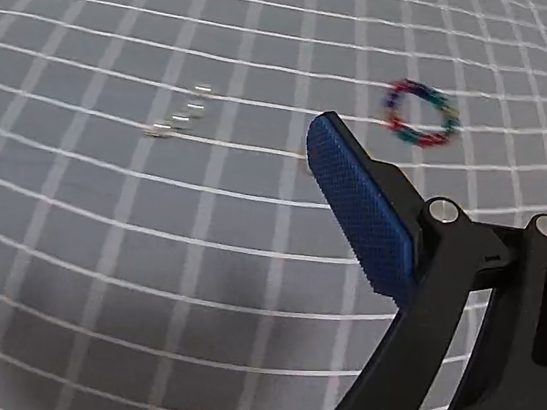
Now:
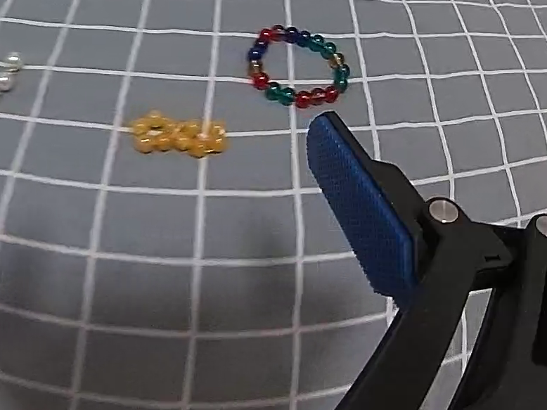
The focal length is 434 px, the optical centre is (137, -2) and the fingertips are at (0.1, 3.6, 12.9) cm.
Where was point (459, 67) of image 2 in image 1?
[531, 125]
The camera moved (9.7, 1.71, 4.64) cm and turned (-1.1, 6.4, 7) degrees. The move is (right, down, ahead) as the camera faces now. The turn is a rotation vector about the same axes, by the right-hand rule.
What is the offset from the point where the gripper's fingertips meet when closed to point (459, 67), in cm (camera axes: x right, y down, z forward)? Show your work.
Match in image 1: (531, 125)
Lens distortion: too large to triangulate
Depth by eye ≈ 24.0 cm
Right of the camera ≈ 22.6 cm
Down from the camera ≈ 4.8 cm
Offset = (right, down, depth) − fingertips = (22.6, 4.8, 24.0) − (0.1, 3.6, 12.9) = (22.5, 1.2, 11.1) cm
Would the fingertips close on that exact spot? no
